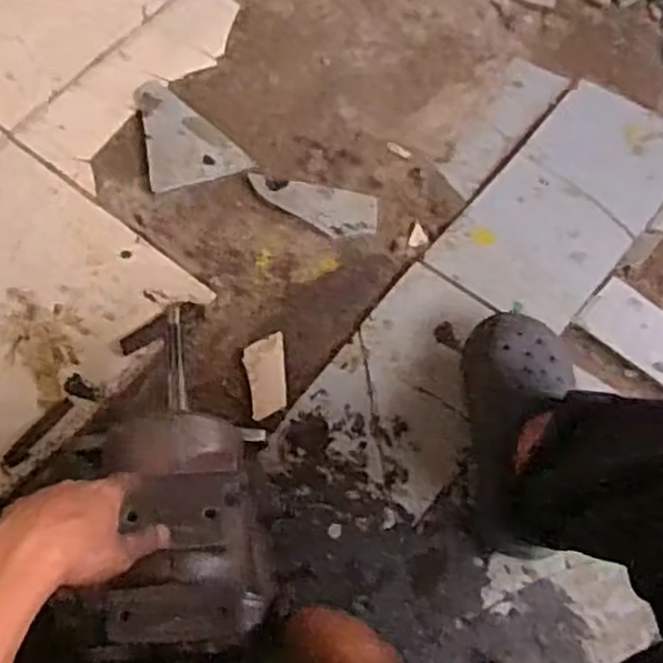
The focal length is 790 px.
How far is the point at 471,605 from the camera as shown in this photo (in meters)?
0.835

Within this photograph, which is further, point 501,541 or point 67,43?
point 67,43

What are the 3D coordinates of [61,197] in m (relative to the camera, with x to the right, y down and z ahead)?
(-0.360, -0.178, 1.027)

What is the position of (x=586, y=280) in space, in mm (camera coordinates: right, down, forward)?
(308, -58, 1039)

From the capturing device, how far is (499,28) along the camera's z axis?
1.229 metres

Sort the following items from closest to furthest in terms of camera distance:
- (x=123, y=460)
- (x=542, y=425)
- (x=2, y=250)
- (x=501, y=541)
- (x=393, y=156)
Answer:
(x=123, y=460), (x=542, y=425), (x=501, y=541), (x=2, y=250), (x=393, y=156)

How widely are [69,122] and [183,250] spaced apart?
0.881 ft

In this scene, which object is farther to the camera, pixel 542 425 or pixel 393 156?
pixel 393 156

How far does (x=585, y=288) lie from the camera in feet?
3.389

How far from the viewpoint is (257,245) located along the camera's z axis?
1.029 meters

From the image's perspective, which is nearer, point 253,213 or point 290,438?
point 290,438

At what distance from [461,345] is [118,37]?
0.685 m

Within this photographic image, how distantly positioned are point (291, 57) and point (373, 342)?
487mm

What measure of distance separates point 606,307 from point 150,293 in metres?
0.557

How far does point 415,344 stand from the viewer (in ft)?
3.177

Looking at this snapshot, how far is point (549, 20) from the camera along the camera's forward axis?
1.279 metres

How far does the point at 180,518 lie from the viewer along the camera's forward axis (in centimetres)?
61.2

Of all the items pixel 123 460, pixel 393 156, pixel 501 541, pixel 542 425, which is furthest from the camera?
pixel 393 156

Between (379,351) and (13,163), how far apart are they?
56.0cm

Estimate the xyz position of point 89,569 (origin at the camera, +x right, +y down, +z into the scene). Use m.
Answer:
(-0.146, 0.143, 0.448)

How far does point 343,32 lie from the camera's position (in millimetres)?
1232

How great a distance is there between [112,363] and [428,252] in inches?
16.51

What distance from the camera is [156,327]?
94.4 cm
